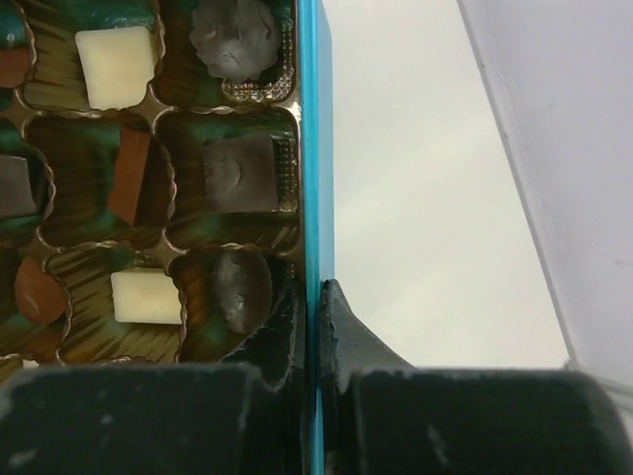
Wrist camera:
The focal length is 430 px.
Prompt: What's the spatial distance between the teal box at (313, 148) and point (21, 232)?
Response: 12.7 centimeters

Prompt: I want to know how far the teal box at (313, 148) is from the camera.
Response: 11.8 centimeters

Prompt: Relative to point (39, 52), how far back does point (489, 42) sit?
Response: 35.5 centimeters

